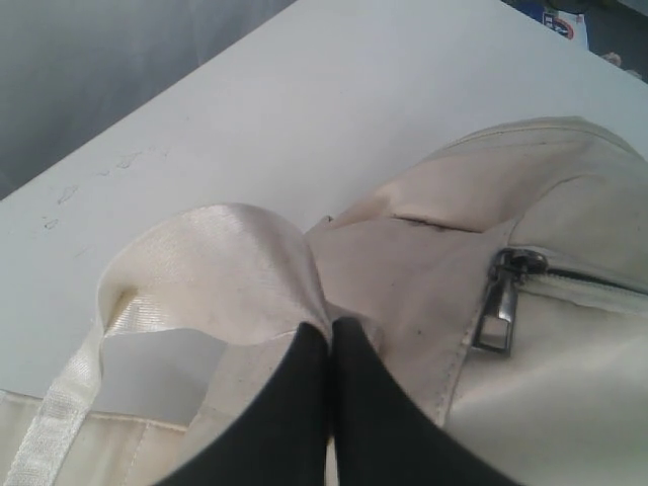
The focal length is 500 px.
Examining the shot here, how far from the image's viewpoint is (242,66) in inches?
20.60

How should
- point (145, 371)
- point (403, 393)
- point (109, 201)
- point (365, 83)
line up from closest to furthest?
point (403, 393) → point (145, 371) → point (109, 201) → point (365, 83)

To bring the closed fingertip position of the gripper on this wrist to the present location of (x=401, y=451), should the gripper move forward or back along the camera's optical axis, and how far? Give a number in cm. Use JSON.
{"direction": "back", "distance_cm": 5.3}

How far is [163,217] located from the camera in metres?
0.409

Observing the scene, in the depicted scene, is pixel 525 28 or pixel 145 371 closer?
pixel 145 371

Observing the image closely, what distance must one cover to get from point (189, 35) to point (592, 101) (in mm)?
462

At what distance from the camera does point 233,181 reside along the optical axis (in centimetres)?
43.7

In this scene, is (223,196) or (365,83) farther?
(365,83)

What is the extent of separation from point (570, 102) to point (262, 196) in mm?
361

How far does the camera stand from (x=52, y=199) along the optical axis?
1.331ft

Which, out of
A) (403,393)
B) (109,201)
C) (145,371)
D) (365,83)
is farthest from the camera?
(365,83)

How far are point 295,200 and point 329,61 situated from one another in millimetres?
195

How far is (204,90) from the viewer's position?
49.7cm

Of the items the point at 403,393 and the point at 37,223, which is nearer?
the point at 403,393

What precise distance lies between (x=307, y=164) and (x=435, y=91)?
17.9 centimetres

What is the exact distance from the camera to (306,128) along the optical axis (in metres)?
0.484

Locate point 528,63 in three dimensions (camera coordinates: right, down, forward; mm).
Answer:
(237, -182, 582)

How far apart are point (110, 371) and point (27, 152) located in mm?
250

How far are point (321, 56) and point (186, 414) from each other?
387 mm

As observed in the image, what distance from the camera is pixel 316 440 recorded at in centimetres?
7.3

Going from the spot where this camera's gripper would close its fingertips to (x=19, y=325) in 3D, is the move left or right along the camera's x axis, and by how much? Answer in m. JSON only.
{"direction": "left", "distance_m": 0.210}

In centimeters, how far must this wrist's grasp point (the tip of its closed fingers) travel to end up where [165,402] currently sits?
25.2

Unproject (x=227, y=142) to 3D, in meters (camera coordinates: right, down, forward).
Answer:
(-0.088, -0.072, 0.462)

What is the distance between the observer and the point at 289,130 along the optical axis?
0.480 metres

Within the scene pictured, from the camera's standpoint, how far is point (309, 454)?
67mm

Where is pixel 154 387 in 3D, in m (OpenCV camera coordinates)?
(-0.113, 0.112, 0.336)

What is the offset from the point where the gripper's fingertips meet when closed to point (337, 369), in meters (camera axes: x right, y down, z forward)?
(0.001, -0.004, -0.028)
